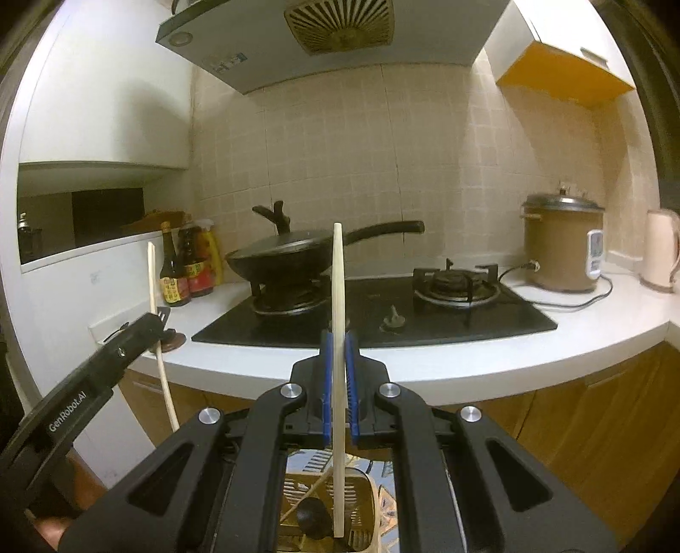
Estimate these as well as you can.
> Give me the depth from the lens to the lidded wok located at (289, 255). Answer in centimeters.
51.8
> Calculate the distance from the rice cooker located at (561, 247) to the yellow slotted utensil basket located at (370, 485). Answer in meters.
0.651
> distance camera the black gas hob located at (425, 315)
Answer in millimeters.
492
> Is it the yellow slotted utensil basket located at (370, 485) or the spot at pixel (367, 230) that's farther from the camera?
spot at pixel (367, 230)
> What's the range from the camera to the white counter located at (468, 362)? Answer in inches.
12.9
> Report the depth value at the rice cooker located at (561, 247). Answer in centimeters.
46.4
